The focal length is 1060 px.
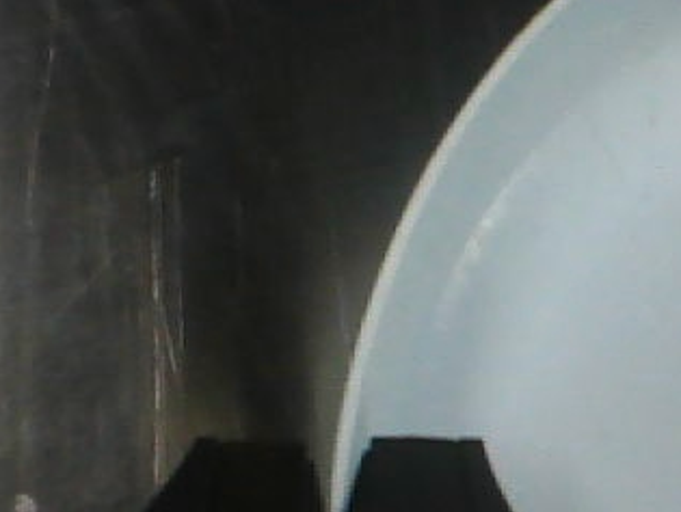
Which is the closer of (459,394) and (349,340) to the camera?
(459,394)

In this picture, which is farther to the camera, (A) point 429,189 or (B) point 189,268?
(B) point 189,268

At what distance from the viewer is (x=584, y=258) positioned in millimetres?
153

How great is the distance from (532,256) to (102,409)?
98 mm

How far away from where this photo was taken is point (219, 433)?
21.2 cm

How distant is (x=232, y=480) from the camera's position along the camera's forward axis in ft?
0.329

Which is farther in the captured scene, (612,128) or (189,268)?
(189,268)

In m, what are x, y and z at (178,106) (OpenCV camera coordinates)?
(-0.033, -0.030, 0.216)

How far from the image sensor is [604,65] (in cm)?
15.2

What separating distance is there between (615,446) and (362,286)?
80 millimetres

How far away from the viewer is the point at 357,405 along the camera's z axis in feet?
0.421

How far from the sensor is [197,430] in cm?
21.0

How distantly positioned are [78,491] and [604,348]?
10.6 cm

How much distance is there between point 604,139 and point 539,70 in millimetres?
15

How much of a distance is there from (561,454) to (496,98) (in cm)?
5.0

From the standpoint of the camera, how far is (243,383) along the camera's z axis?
0.214 m

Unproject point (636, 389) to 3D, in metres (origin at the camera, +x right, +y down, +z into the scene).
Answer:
(0.042, 0.019, 0.156)

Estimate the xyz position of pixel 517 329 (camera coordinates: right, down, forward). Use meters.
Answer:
(0.024, 0.010, 0.149)

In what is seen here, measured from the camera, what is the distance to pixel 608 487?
0.506ft

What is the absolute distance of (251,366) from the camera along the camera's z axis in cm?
21.5
